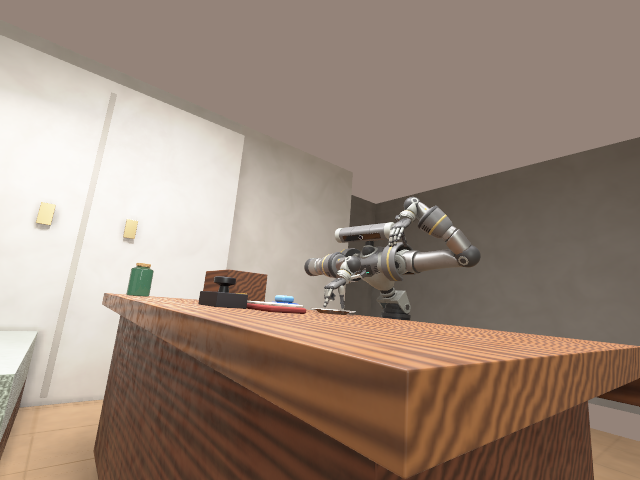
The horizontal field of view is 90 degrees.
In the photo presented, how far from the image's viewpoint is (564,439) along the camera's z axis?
591 mm

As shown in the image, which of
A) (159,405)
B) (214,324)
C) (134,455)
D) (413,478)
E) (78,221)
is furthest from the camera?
(78,221)

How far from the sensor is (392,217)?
6.089 metres

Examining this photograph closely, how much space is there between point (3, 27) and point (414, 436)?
12.245ft

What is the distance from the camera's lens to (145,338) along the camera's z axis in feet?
3.587

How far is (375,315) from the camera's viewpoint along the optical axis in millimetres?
5971

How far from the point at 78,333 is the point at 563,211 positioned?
513.6 centimetres

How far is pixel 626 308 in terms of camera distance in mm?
3351

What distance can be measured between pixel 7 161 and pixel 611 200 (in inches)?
220.58

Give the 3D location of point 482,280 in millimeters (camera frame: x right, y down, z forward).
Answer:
(2325, 579, 4559)

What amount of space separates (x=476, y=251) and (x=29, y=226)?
2.775m

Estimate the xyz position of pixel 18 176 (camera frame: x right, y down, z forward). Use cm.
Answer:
(-205.9, -43.4, 217.6)

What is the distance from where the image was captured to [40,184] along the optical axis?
2244 mm

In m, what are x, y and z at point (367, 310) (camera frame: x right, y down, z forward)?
(0.898, 1.333, 6.026)

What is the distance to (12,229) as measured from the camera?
213.0 cm

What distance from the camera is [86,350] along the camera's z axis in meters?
2.307

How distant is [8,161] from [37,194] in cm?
26.0

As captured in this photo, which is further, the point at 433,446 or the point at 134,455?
the point at 134,455

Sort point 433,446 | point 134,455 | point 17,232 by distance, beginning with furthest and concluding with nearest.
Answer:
point 17,232 → point 134,455 → point 433,446

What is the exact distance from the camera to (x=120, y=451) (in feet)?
3.522

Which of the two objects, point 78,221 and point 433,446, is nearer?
point 433,446

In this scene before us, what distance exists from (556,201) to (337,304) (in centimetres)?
306.8

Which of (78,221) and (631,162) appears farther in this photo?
(631,162)
